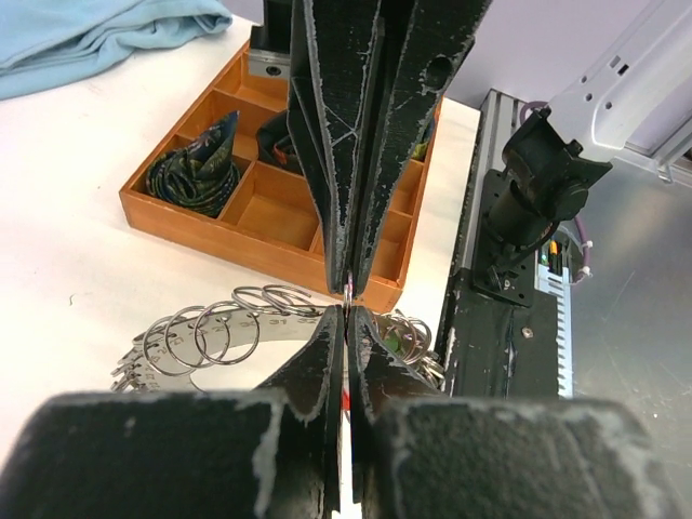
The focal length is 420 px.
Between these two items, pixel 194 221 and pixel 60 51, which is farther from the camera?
pixel 60 51

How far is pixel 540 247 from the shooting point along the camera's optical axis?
1.518 ft

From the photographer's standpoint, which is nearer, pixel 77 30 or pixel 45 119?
pixel 45 119

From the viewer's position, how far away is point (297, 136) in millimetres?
168

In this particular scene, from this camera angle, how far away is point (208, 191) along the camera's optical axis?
0.365 m

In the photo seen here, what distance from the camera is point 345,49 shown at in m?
0.110

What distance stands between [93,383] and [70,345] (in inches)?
1.48

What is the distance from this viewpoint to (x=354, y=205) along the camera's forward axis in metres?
0.136

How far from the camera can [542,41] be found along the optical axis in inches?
23.92

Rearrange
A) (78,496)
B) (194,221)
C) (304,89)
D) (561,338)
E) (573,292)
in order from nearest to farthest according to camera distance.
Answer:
1. (78,496)
2. (304,89)
3. (194,221)
4. (561,338)
5. (573,292)

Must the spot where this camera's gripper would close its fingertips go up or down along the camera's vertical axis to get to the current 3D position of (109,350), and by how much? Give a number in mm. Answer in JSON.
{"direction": "down", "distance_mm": 53}

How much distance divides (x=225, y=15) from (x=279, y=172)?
11.75 inches

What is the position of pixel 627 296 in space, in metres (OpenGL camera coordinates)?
(0.321, -0.044, -0.487)

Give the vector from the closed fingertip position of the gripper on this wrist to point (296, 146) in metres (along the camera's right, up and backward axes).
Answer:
(-0.020, 0.064, -0.020)

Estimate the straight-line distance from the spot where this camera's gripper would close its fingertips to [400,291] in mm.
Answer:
224

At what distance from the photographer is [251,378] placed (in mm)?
342

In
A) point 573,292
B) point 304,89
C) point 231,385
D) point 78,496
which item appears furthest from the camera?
point 573,292

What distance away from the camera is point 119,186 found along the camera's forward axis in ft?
1.372

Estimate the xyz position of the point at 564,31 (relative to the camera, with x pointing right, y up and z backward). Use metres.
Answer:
(0.300, 0.321, -0.590)

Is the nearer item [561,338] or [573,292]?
[561,338]

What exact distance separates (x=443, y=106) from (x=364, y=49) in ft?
1.847

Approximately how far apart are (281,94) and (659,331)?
52.3 centimetres

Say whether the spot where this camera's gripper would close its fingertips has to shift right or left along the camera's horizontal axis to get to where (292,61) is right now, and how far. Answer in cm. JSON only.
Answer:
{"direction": "left", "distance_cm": 1.8}

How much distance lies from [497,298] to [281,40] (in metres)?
0.354

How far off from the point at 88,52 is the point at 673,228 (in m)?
0.790

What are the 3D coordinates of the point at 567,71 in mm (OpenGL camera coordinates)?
(324, 283, -632)

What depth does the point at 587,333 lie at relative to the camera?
0.443m
